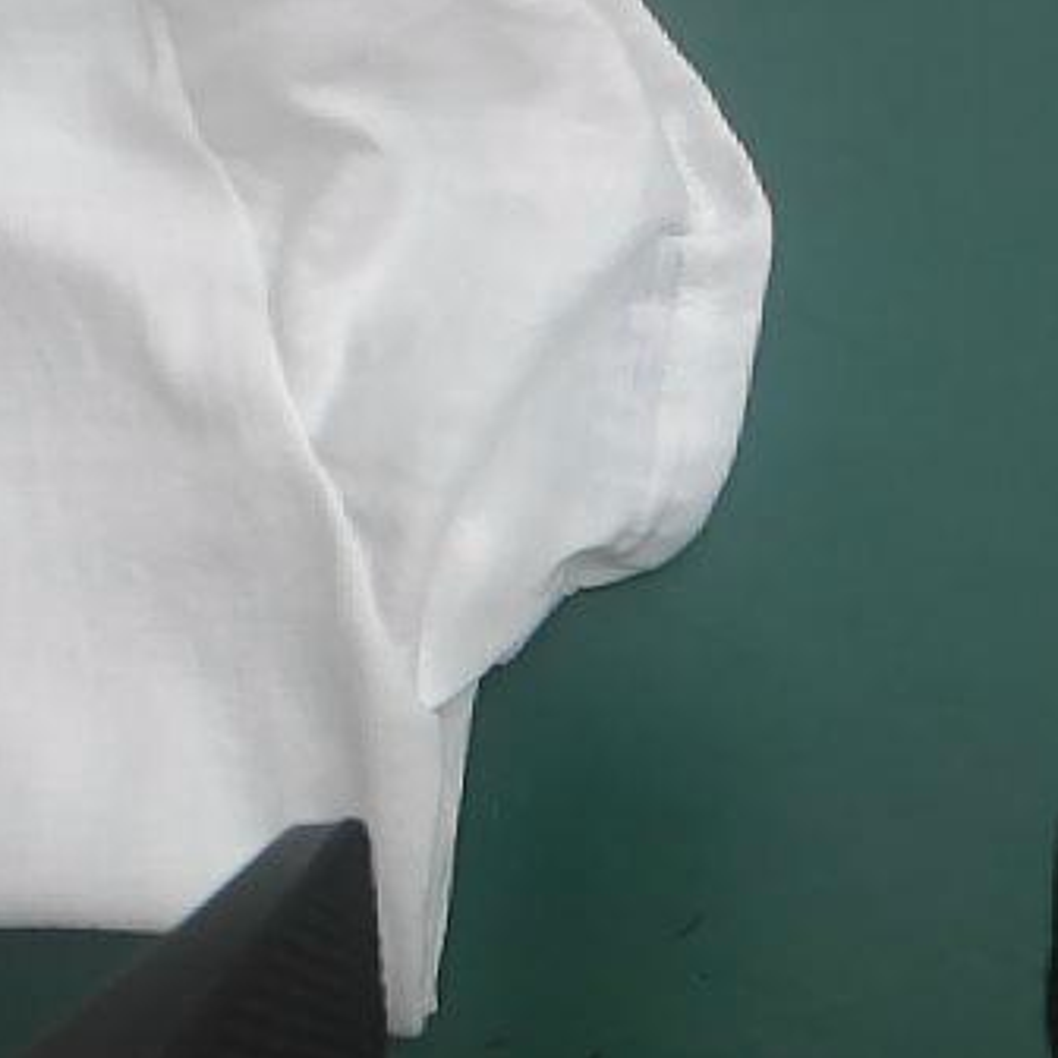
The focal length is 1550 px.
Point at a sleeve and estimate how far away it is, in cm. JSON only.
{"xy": [508, 212], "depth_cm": 32.8}
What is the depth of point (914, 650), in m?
0.330
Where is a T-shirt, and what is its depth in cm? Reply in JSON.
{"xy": [228, 244], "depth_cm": 32.2}
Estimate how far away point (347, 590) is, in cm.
31.6
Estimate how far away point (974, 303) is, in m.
0.339
